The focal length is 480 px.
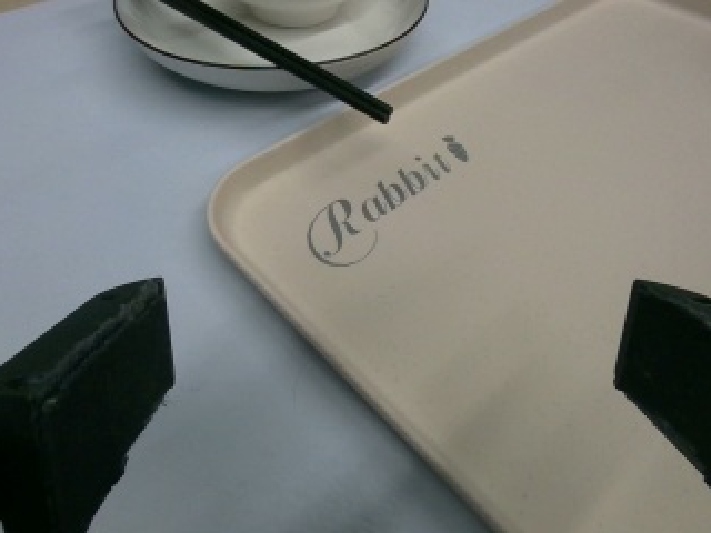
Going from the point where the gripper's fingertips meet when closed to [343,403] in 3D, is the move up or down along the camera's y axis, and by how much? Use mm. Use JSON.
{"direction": "down", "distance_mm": 39}

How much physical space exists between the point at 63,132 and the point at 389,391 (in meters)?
0.213

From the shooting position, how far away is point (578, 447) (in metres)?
0.157

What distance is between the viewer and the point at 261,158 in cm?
22.0

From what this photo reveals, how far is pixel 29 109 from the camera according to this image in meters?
0.255

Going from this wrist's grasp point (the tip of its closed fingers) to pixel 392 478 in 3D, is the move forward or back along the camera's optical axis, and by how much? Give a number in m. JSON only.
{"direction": "forward", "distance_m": 0.036}

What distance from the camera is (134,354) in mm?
77

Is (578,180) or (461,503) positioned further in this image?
(578,180)

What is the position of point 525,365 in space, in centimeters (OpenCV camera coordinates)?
(6.1, 3.6, 17.4)

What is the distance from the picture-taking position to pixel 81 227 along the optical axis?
0.208 meters

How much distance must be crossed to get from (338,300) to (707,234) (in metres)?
0.169

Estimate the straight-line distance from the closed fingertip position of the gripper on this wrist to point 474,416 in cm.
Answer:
7.1

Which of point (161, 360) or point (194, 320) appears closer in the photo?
point (161, 360)

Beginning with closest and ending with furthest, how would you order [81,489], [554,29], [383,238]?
[81,489]
[383,238]
[554,29]

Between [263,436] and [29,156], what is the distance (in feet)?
0.612

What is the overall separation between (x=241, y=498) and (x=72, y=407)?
0.099m

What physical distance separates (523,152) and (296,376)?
0.537 ft

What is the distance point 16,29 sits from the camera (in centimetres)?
30.4

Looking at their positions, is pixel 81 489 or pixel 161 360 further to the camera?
pixel 161 360

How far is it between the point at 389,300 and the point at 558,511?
0.292ft

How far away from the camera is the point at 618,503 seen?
0.147 meters

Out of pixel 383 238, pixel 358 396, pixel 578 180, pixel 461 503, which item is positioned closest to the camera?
pixel 461 503

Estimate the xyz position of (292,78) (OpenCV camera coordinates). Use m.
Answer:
(-0.031, -0.093, 0.238)

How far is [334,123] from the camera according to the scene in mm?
240

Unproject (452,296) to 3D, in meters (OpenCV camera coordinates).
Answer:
(0.038, 0.012, 0.191)

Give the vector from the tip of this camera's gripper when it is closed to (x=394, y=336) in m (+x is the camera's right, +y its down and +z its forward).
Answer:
(0.006, 0.018, 0.066)

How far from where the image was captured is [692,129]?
0.862 feet
